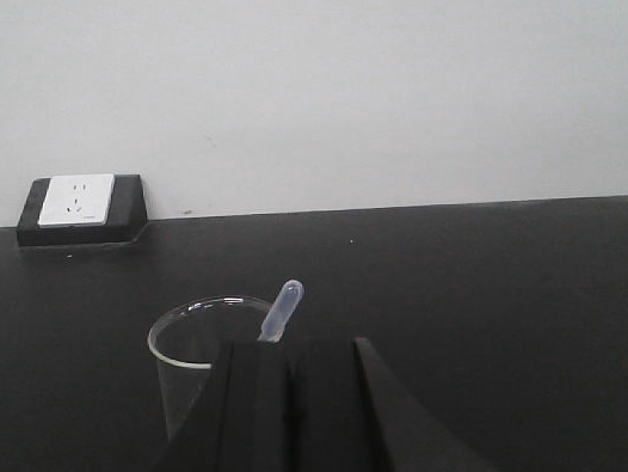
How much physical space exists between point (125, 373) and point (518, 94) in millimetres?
598

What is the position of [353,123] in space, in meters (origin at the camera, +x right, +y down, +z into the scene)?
(0.054, -0.150, 0.784)

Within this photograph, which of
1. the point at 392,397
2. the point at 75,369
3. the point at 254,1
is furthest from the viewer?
the point at 254,1

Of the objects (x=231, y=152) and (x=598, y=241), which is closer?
(x=598, y=241)

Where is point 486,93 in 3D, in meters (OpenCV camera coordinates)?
(0.224, -0.185, 0.775)

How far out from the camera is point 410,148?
79.8cm

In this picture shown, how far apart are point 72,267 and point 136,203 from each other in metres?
0.144

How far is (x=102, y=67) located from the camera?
75.0 cm

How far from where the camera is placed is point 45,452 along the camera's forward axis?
36.9cm

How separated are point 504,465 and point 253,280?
0.327 m

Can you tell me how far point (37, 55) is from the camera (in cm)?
74.2

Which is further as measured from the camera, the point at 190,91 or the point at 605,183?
the point at 605,183

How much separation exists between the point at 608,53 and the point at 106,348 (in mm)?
690

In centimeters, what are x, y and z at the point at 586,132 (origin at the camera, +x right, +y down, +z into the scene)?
(36.0, -13.8, 79.6)

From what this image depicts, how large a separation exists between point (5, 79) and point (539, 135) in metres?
0.702

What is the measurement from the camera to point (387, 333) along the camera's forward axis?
492mm

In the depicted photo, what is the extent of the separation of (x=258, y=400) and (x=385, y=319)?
43.1 cm

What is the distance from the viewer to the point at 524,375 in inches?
16.82

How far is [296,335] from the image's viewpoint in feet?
1.643

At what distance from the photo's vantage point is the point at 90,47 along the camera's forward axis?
2.431 ft

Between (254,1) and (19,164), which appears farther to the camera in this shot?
(19,164)

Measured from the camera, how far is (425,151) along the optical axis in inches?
31.47

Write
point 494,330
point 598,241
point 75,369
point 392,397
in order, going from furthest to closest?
1. point 598,241
2. point 494,330
3. point 75,369
4. point 392,397
